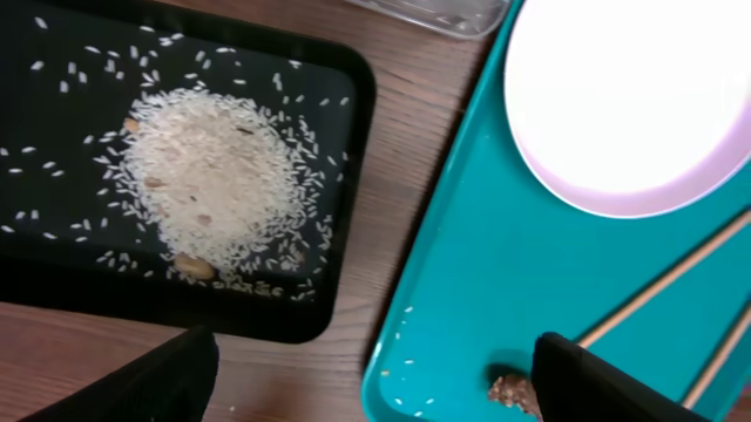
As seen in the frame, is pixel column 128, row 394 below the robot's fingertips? yes
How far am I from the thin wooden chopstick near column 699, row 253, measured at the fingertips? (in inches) about 12.4 in
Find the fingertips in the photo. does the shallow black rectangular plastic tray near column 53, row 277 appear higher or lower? higher
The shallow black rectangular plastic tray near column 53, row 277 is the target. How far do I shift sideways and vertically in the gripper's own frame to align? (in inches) left: 8.7 in; down: 3.2 in
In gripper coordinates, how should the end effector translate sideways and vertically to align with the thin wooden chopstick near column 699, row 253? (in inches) right: 9.8 in; down: 3.3 in
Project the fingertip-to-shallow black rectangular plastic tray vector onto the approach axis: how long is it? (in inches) about 5.6 in
